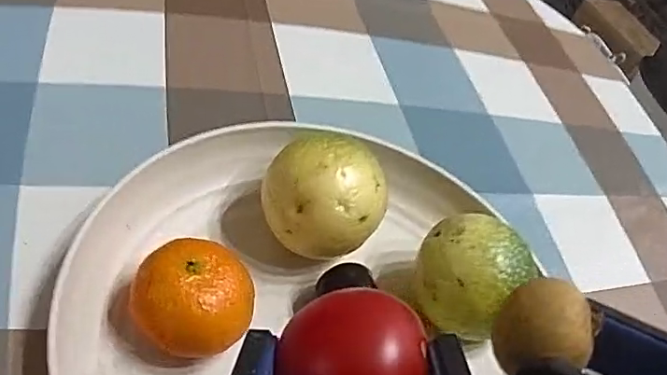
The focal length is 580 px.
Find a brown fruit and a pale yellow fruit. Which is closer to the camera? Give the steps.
Brown fruit: at (542, 326), depth: about 12.7 cm
Pale yellow fruit: at (324, 196), depth: about 20.2 cm
Depths: 12.7 < 20.2
Closer to the camera: brown fruit
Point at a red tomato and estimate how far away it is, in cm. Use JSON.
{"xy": [352, 361], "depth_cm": 10.9}
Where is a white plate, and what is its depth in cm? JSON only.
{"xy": [107, 258], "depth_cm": 18.8}
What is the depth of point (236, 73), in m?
0.30
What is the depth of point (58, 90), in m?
0.25
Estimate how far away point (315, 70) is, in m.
0.32
